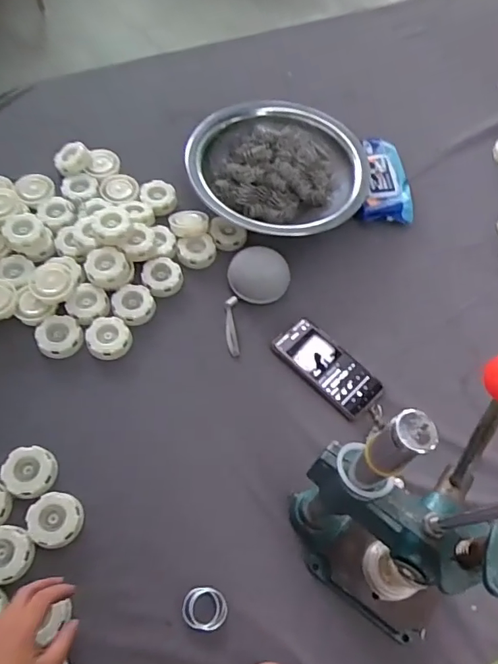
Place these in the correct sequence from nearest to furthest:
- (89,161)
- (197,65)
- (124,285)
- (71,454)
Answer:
(71,454) < (124,285) < (89,161) < (197,65)

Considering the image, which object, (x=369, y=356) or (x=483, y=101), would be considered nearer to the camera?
(x=369, y=356)

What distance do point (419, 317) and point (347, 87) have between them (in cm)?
80.9

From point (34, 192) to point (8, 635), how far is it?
0.874 m

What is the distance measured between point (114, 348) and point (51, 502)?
10.61 inches

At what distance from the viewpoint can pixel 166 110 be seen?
114.8 centimetres

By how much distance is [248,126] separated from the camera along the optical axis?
41.02 inches

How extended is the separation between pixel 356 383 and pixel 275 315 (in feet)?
0.587

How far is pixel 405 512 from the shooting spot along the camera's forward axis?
1.432 feet

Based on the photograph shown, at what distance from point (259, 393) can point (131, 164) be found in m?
0.607

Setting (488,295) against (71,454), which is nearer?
(71,454)

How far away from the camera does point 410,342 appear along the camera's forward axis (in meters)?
0.794

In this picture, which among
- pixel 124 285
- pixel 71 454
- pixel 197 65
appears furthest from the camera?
pixel 197 65

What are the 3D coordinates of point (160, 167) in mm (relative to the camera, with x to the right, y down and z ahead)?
(-194, -359, 1082)

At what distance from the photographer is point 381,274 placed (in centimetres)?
83.8

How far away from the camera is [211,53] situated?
123.5cm

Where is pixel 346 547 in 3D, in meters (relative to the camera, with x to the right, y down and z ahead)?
(0.122, 0.269, 0.605)

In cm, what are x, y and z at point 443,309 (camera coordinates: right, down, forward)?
(32.2, -3.7, 81.5)

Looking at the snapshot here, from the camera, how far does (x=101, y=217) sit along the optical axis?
90.1 centimetres

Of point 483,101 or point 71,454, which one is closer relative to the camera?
point 71,454

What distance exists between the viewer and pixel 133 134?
1.097 meters

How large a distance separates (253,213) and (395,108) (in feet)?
2.086

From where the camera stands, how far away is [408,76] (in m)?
1.326
